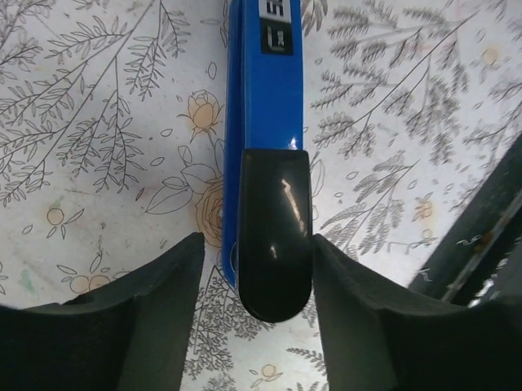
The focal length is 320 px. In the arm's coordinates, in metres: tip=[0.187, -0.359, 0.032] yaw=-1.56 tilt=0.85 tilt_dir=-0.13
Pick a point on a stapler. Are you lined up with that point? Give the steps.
Stapler: pixel (267, 199)
Where the gripper would land if lowered vertically: (254, 239)
Offset right in the image ≈ -0.001 m
Offset up in the image ≈ 0.019 m
Image right, in the arm's axes = (cos(yaw), sin(yaw)) = (cos(-1.56), sin(-1.56)) = (0.011, -1.000)
Image up, in the arm's axes = (-sin(yaw), cos(yaw)) = (1.000, 0.011)
Move = offset right × image right + offset up × image up = -0.001 × (0.011, -1.000) + 0.019 × (1.000, 0.011) = (0.019, 0.001) m
Target = tip + move = (0.187, -0.359) + (0.019, 0.001) = (0.206, -0.358) m
Distance to move = √(0.019² + 0.001²) = 0.019 m
Lined up (within 0.02 m)? 0.019 < 0.02, so yes
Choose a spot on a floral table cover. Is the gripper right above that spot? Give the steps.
Floral table cover: pixel (112, 90)
Where the gripper would land if lowered vertically: (254, 239)
Offset right in the image ≈ -0.069 m
Offset up in the image ≈ 0.073 m
Image right, in the arm's axes = (cos(yaw), sin(yaw)) = (cos(-1.56), sin(-1.56)) = (0.011, -1.000)
Image up, in the arm's axes = (-sin(yaw), cos(yaw)) = (1.000, 0.011)
Move = offset right × image right + offset up × image up = -0.069 × (0.011, -1.000) + 0.073 × (1.000, 0.011) = (0.072, 0.070) m
Target = tip + move = (0.187, -0.359) + (0.072, 0.070) = (0.259, -0.289) m
Distance to move = √(0.072² + 0.070²) = 0.100 m
Lined up (within 0.02 m)? 0.100 ≥ 0.02, so no
